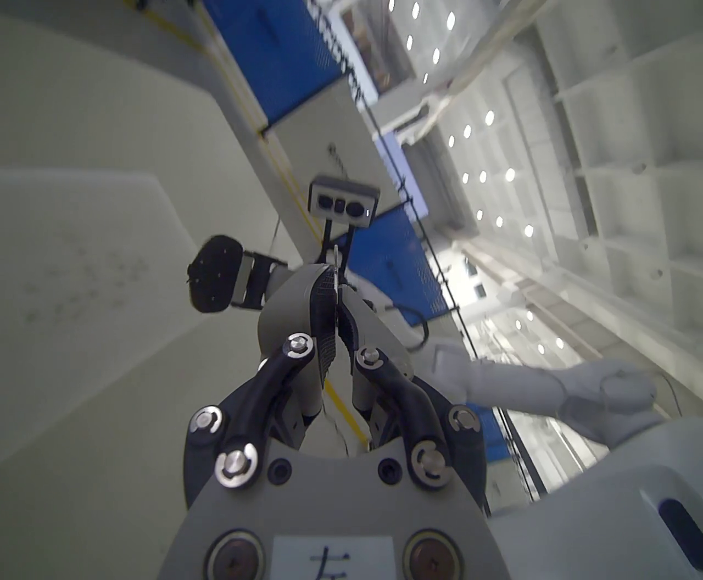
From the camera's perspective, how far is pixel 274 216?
65.5 cm

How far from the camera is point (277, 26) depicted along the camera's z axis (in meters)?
2.21

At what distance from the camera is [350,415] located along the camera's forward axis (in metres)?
2.10

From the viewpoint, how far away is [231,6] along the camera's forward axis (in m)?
2.18

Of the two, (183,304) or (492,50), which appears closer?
(183,304)

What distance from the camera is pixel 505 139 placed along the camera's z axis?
5554mm

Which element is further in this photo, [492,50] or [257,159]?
[492,50]

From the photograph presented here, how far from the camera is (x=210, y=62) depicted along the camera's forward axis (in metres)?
2.32

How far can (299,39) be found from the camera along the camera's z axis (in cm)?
223.8

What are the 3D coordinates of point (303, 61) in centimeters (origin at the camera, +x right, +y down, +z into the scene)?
(-34.5, -209.2, 230.5)

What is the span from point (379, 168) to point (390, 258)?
0.95m

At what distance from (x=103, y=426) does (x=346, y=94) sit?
9.606ft

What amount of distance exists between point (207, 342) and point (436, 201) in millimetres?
8002

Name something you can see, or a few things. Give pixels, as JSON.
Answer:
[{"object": "key", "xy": [335, 257]}]

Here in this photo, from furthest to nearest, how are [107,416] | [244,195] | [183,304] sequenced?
[244,195] → [183,304] → [107,416]

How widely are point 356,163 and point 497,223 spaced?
5828 mm

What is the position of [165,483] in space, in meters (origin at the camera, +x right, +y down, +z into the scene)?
(-0.160, 0.176, 0.225)

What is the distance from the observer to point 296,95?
7.955 feet
